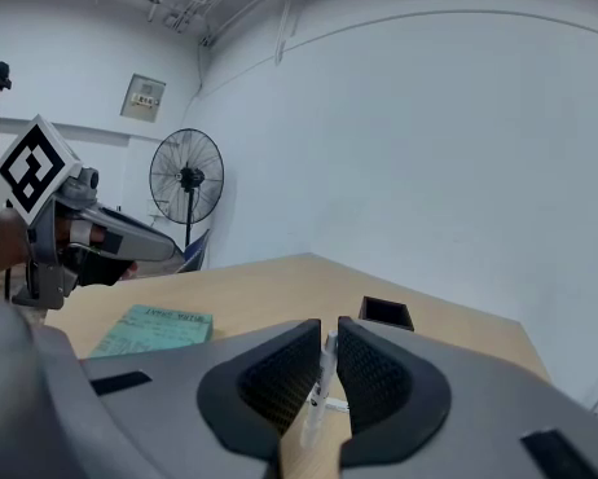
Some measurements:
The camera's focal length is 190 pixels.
the slim pen at 321,386 depth: 110 mm
distance from camera to pixel 313,157: 943 mm
distance from camera to pixel 470,82: 430 mm
pixel 484,272 or pixel 165,329 farther away: Pixel 484,272
depth reading for pixel 493,132: 421 mm
Euclidean pixel 313,157–the slim pen at 321,386: 980 mm
estimated depth of pixel 223,253: 1596 mm
